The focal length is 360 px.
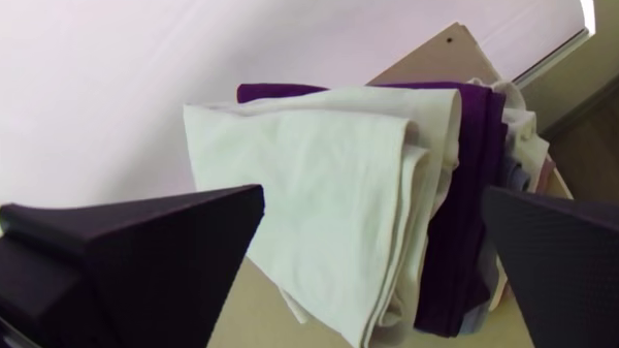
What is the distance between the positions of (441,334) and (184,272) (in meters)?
0.211

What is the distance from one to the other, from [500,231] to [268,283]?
43.5 centimetres

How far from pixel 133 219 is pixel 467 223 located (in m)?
0.199

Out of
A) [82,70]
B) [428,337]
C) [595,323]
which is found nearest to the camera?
[595,323]

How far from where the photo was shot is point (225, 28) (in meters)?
0.433

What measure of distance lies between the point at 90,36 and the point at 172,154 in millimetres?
290

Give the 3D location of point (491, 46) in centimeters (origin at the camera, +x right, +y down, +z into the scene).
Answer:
(31.9, -21.9, 53.7)

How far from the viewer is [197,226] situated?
8.0 centimetres

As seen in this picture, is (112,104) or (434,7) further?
(112,104)

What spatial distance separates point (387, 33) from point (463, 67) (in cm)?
17.6

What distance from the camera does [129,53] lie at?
0.431 metres

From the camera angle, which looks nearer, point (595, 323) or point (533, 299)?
point (595, 323)

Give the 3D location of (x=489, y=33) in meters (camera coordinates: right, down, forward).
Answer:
(0.301, -0.231, 0.507)

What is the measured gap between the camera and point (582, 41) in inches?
20.48

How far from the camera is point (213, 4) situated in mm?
397

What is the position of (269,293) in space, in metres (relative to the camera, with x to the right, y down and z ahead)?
(-0.060, 0.170, 0.482)

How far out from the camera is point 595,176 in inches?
30.89

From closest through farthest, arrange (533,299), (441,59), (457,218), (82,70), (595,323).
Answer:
(595,323)
(533,299)
(457,218)
(441,59)
(82,70)

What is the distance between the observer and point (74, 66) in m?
0.424

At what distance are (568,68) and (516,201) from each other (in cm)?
75.1

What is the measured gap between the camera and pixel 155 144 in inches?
23.96

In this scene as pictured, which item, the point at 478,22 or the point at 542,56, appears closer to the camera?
the point at 478,22

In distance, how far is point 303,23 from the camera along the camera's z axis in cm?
44.8
